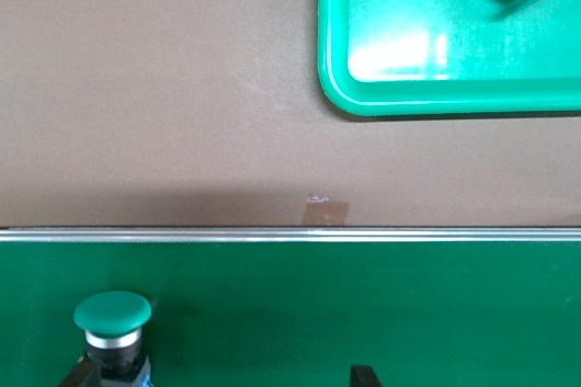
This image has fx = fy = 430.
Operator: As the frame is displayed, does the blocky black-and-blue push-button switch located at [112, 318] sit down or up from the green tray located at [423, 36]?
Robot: down
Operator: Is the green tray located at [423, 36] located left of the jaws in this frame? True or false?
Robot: False.
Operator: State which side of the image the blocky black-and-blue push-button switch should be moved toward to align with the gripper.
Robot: right
